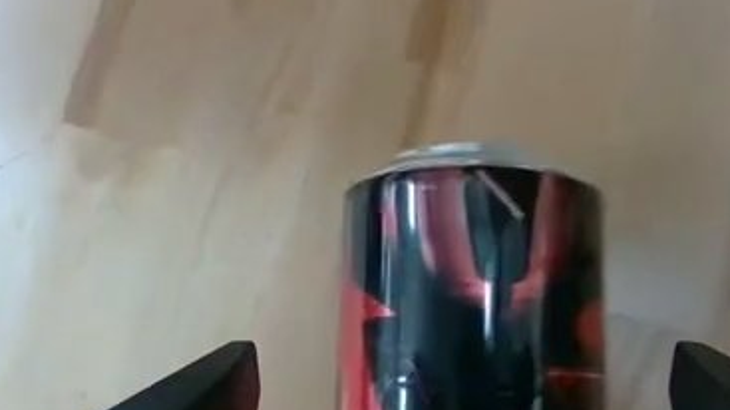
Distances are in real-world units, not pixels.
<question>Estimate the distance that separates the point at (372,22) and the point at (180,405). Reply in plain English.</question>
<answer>The 3D distance between the point at (372,22) and the point at (180,405) comes to 16.6 centimeters.</answer>
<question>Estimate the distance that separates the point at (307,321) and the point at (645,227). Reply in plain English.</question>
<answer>The 3D distance between the point at (307,321) and the point at (645,227) comes to 10.7 centimeters.</answer>
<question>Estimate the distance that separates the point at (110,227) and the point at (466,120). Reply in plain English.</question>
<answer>The 3D distance between the point at (110,227) and the point at (466,120) comes to 12.1 centimeters.</answer>
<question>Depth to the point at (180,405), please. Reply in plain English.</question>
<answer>The distance from the camera to the point at (180,405) comes out to 7.8 centimeters.</answer>
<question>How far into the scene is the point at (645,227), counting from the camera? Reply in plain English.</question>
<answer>Measured from the camera, the point at (645,227) is 19.2 centimeters away.</answer>
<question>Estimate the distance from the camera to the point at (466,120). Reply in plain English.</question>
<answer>The distance from the camera to the point at (466,120) is 20.7 centimeters.</answer>
